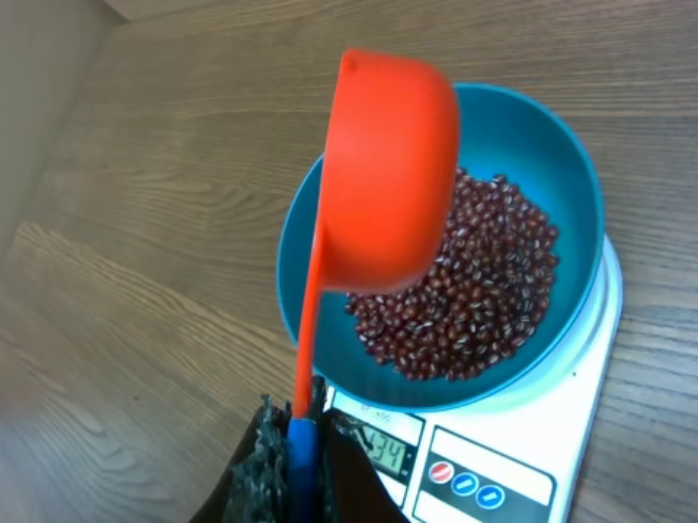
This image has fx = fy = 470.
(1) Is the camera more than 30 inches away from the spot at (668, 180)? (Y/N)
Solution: N
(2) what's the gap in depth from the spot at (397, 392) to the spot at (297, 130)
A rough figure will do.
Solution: That's about 8 inches.
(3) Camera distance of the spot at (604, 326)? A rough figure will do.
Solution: The spot at (604, 326) sits about 10 inches away.
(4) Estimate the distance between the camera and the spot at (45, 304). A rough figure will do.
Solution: About 24 inches from the camera.
